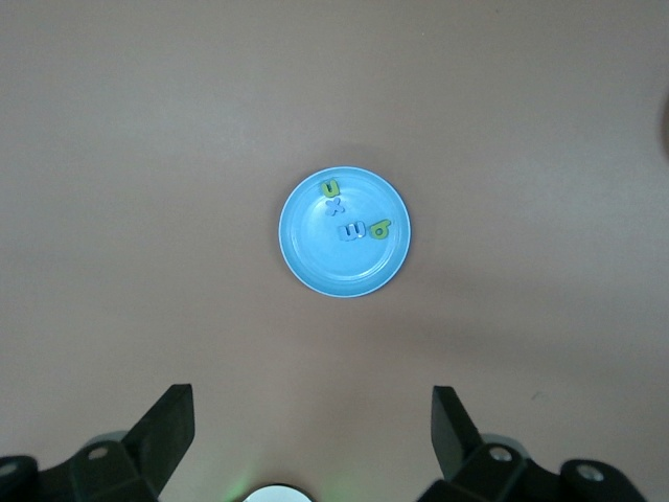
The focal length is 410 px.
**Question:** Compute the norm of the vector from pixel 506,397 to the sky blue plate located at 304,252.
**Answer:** Around 41.5 centimetres, point to point.

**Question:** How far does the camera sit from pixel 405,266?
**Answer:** Close to 64.6 centimetres.

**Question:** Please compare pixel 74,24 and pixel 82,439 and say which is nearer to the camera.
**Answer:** Pixel 74,24 is nearer the lens.

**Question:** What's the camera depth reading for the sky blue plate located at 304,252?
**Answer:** The depth is 63.9 centimetres.

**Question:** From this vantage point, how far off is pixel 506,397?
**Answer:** Roughly 67.4 centimetres.

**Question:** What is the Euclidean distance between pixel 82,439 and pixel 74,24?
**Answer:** It comes to 68.6 centimetres.

